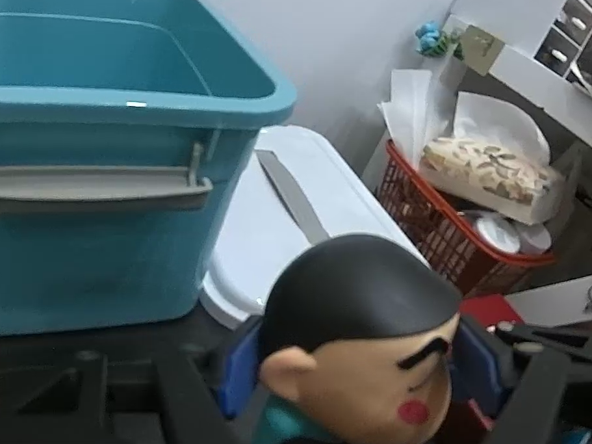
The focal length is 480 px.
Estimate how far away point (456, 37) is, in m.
0.559
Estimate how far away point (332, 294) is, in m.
0.120
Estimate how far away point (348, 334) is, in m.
0.116
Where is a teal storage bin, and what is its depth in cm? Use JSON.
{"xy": [85, 117], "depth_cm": 15.0}
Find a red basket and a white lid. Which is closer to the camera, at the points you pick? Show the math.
Red basket: pixel (421, 211), depth ≈ 50.5 cm
White lid: pixel (258, 240), depth ≈ 33.9 cm
Depths: 33.9 < 50.5
Answer: white lid
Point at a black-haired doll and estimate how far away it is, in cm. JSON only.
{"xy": [359, 322], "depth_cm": 11.7}
